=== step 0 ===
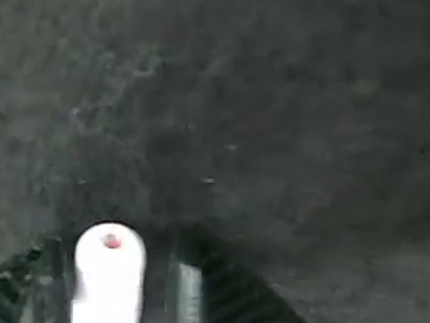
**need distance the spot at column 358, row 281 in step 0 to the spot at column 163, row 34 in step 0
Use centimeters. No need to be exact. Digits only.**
6

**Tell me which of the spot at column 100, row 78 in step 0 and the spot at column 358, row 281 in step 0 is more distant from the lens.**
spot at column 358, row 281 in step 0

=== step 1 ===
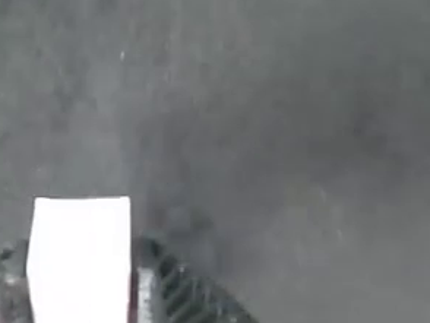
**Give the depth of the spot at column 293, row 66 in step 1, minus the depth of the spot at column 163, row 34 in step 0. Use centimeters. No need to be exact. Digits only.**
5

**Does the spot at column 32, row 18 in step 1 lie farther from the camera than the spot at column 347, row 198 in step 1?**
No.

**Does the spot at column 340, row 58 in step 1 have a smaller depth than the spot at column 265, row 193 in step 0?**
No.

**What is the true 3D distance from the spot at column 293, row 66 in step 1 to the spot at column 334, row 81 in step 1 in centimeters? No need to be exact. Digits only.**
1

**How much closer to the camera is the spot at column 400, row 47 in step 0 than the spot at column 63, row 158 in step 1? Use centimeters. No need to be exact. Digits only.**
6

